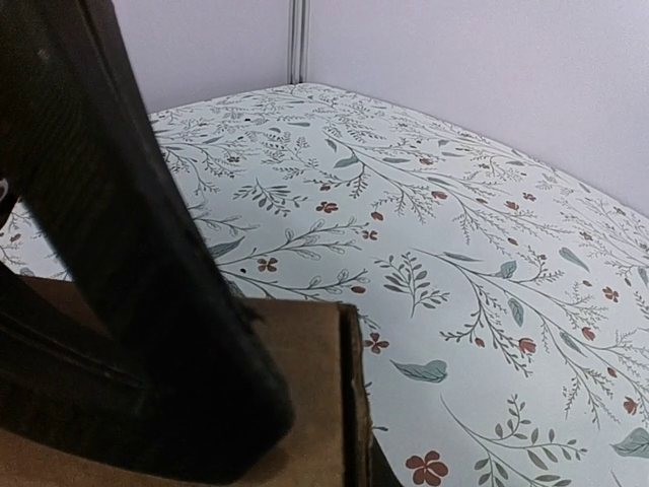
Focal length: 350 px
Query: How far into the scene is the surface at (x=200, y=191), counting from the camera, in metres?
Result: The surface at (x=200, y=191) sits 0.281 meters from the camera.
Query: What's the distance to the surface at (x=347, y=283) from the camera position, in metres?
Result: The image puts the surface at (x=347, y=283) at a depth of 0.202 meters.
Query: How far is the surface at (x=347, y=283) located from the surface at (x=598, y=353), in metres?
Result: Taking depth into account, the surface at (x=347, y=283) and the surface at (x=598, y=353) are 0.166 meters apart.
